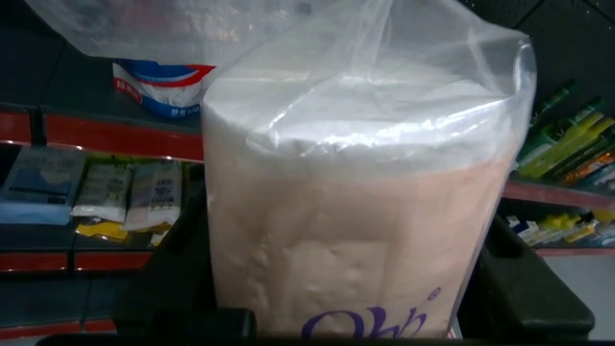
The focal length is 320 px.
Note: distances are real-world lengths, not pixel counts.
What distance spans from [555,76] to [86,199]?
1250 mm

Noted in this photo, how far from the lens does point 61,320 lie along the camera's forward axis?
2.956ft

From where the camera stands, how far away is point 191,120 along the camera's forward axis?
44.3 cm

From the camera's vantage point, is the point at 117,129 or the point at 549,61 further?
the point at 549,61

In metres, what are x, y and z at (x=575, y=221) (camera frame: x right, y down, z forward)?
(1.096, 0.198, 1.267)

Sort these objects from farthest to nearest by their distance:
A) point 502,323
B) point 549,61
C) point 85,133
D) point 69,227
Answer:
point 549,61
point 69,227
point 85,133
point 502,323

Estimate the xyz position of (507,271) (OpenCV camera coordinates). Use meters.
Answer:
(0.050, 0.024, 0.077)

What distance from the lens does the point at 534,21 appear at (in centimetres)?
77.8

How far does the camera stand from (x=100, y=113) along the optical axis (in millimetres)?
396

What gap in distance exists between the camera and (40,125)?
0.376m

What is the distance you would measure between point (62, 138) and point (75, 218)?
0.385m

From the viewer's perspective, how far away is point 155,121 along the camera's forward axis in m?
0.420

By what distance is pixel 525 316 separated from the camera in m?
0.068

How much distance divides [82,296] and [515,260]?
1.175 metres

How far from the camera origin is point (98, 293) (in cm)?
96.9

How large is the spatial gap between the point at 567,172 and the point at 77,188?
1246 mm

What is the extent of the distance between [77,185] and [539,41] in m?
1.171

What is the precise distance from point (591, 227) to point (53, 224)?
187.8 cm

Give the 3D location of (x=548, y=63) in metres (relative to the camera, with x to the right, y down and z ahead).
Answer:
(0.680, -0.300, 0.873)

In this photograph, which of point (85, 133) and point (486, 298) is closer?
point (486, 298)

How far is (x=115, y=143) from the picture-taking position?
0.408 metres

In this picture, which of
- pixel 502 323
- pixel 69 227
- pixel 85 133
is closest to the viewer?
pixel 502 323

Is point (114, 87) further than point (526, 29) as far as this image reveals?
No
